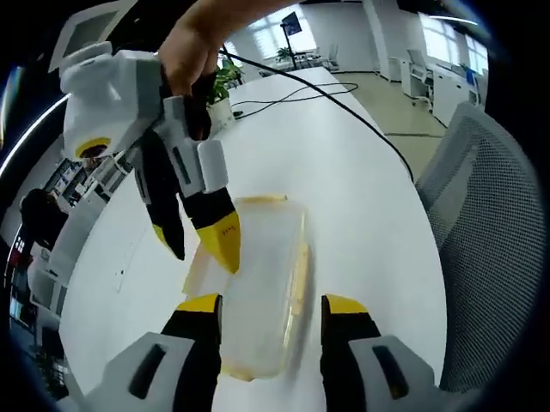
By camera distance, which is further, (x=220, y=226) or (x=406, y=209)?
(x=406, y=209)

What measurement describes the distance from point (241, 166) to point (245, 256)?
0.226m

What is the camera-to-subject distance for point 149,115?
0.248ft

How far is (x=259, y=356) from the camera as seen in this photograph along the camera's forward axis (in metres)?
0.154

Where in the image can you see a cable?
[344, 106]

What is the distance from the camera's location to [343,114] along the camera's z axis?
440mm

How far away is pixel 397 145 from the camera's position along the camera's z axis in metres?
1.437

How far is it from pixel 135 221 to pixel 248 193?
0.368m

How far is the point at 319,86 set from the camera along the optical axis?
0.705m

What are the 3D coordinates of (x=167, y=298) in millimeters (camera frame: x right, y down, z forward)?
(-169, 138, 232)

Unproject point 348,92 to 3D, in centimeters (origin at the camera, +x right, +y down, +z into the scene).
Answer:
(30.4, -48.1, 56.8)

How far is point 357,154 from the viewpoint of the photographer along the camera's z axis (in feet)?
1.031

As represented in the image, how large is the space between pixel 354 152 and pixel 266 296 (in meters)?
0.300

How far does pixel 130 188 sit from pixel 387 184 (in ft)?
2.932

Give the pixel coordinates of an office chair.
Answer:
(490, 239)

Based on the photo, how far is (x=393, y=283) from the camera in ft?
0.531

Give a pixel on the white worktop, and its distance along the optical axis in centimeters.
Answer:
(344, 172), 29.3 centimeters

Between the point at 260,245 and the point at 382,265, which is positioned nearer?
the point at 382,265

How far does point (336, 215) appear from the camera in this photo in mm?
244

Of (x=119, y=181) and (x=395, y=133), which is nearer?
(x=395, y=133)
